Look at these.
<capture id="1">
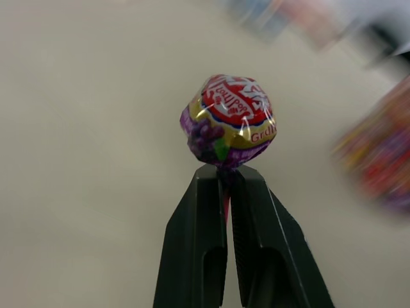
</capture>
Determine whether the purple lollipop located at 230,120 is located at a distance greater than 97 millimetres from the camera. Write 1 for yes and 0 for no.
0
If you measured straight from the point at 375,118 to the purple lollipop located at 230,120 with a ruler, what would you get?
Approx. 272 millimetres.
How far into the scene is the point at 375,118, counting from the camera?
Approx. 275 millimetres.
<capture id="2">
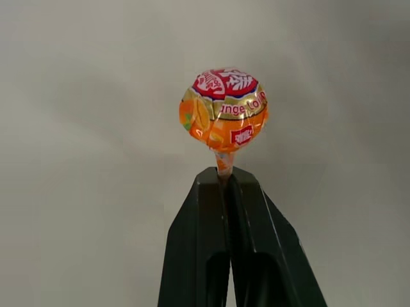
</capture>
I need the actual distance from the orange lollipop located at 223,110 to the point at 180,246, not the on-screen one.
Approx. 40 millimetres.
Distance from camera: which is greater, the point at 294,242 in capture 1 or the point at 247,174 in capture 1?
The point at 247,174 in capture 1.
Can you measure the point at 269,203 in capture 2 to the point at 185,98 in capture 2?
Approx. 43 millimetres.
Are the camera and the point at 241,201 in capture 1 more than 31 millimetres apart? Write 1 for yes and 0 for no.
1
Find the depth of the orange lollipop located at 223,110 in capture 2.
Approx. 76 millimetres.
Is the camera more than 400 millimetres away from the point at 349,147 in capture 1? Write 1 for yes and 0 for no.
0
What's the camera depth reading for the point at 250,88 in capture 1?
Approx. 84 millimetres.
